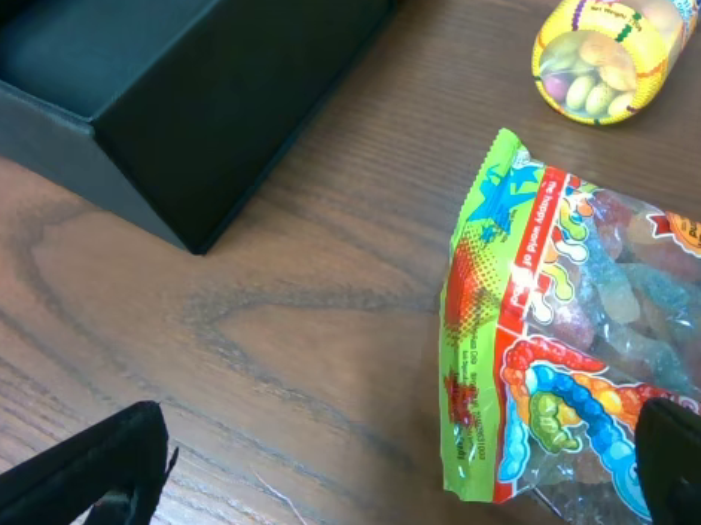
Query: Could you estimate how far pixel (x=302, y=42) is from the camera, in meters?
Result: About 0.212 meters
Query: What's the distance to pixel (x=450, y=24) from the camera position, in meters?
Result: About 0.261 meters
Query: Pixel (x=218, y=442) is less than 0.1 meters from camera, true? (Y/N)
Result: N
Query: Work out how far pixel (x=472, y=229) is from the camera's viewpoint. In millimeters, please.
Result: About 179 millimeters
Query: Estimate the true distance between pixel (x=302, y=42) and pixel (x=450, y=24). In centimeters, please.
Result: About 9.7 centimeters
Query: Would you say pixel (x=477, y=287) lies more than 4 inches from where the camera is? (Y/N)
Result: Y
